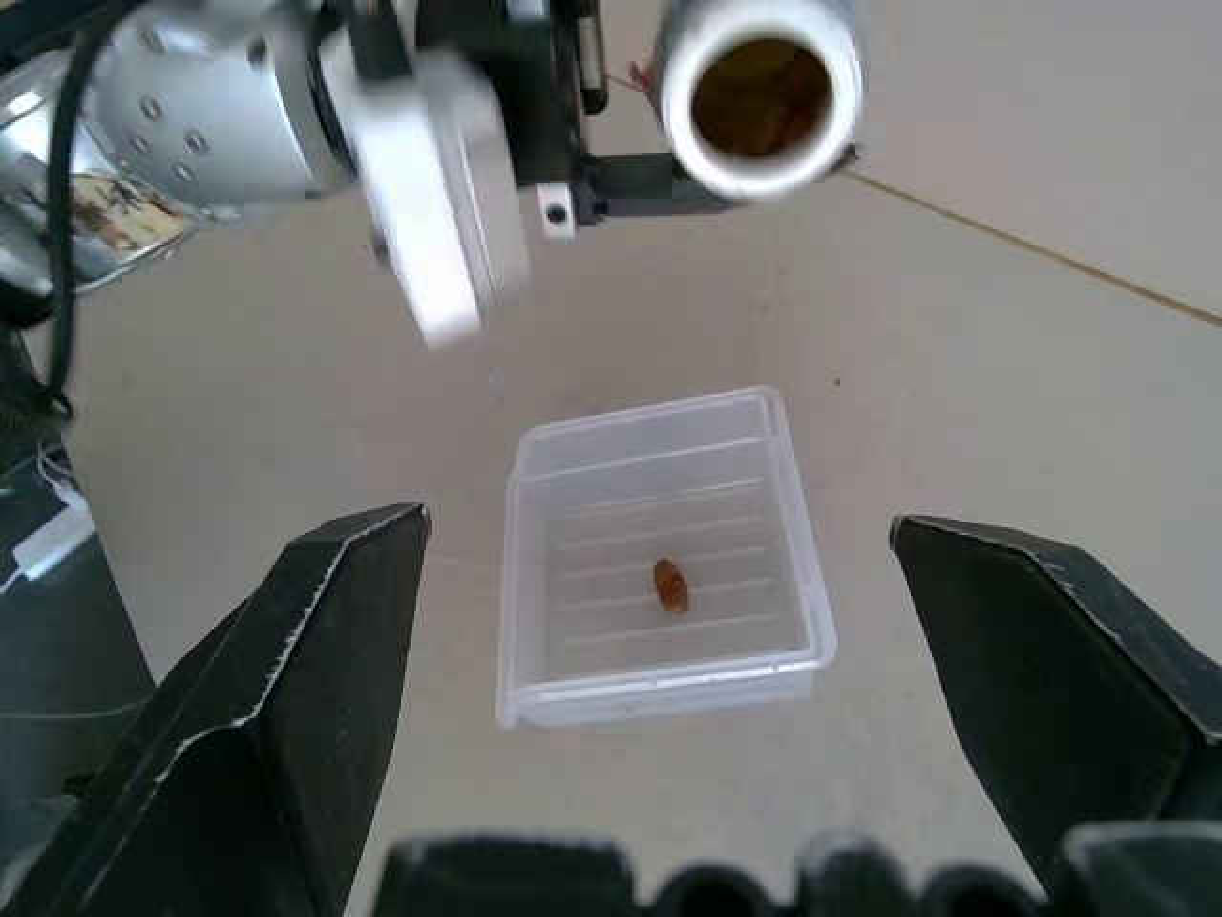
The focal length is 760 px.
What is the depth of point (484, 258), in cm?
14.8
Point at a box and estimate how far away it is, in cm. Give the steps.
Pixel: (592, 621)
Endpoints: (504, 577), (809, 539)
Size in pixels = sqrt((809 - 504)^2 + (577 - 539)^2) = 307 px
Actual size ≈ 11.0 cm
Distance = focal length * actual size / size in pixels = 760 * 11.0 / 307 = 27.2 cm
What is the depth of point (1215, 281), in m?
0.288
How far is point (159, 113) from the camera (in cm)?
18.0
